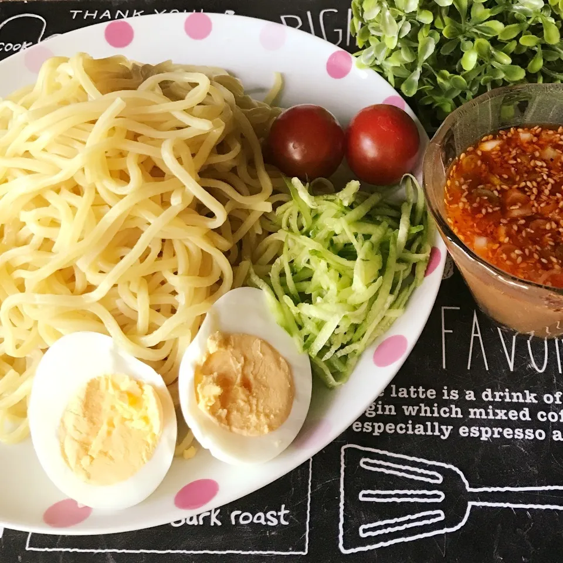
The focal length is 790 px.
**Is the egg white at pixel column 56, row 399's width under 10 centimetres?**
Yes

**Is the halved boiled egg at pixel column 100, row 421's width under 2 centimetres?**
No

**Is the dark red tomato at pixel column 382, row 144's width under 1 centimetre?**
No

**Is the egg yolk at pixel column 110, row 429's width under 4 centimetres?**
Yes

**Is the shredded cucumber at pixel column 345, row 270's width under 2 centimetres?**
No

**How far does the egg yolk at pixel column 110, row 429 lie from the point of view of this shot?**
Looks like 23.5 centimetres.

